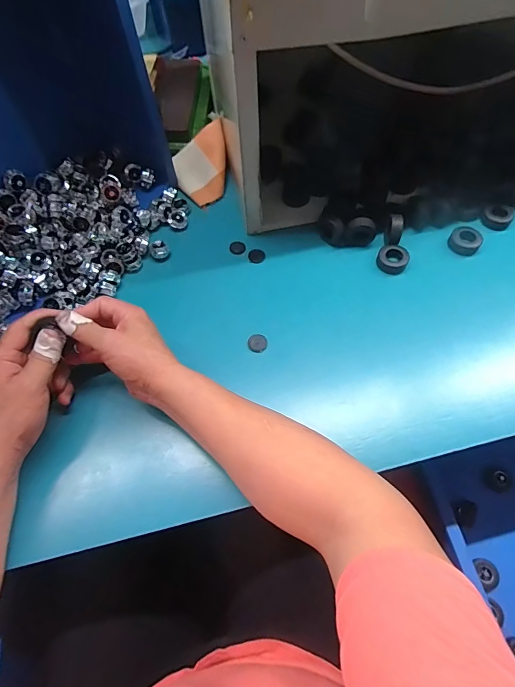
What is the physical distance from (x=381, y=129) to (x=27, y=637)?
762mm

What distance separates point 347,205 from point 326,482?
0.37 meters

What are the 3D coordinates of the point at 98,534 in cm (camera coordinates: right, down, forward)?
(-16.2, 19.5, 39.3)

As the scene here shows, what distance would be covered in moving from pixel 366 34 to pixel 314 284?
263mm

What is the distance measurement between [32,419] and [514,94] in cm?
65.9

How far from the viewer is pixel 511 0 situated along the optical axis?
33.7 cm

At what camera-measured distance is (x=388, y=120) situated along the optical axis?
1.657ft

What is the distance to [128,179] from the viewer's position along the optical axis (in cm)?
53.9

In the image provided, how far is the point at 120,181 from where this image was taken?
529 millimetres

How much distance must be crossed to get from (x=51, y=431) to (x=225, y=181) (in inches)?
15.71

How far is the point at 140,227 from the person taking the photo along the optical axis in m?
0.51

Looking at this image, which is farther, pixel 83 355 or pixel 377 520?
pixel 83 355

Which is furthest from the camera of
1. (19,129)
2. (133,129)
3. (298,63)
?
(298,63)

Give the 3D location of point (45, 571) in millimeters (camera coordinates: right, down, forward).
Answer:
(-260, 279, 473)

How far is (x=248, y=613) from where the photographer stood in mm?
458

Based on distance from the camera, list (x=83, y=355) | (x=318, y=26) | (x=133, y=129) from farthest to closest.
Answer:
(x=133, y=129) > (x=83, y=355) > (x=318, y=26)

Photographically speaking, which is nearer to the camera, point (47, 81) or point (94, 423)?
point (94, 423)

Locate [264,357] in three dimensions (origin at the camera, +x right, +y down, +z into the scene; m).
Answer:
(0.010, 0.020, 0.529)

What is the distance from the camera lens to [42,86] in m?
0.47

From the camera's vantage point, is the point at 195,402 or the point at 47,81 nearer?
the point at 195,402

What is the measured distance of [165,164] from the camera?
534mm

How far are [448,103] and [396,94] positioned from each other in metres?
0.07

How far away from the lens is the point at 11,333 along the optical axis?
14.47 inches
